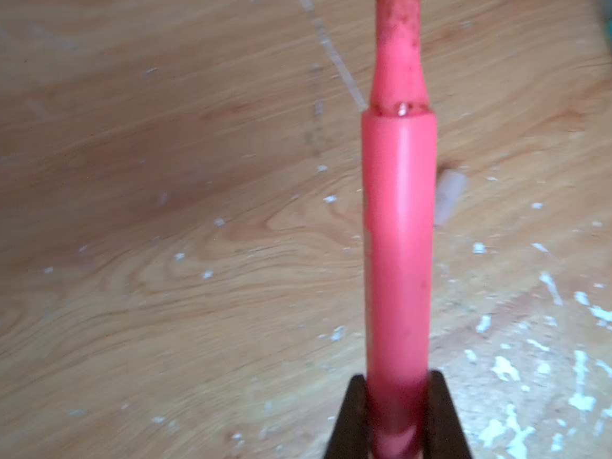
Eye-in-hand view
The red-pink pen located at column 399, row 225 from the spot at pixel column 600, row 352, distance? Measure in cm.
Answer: The distance is about 24.4 cm.
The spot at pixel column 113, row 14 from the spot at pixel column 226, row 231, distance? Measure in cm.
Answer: The distance is about 13.5 cm.
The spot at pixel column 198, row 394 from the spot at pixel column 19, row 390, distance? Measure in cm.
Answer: The distance is about 8.5 cm.
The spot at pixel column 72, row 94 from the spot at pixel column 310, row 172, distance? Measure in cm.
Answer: The distance is about 13.6 cm.
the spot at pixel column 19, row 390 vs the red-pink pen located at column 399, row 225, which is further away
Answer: It would be the spot at pixel column 19, row 390.
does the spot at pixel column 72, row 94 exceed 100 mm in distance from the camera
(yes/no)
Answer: yes
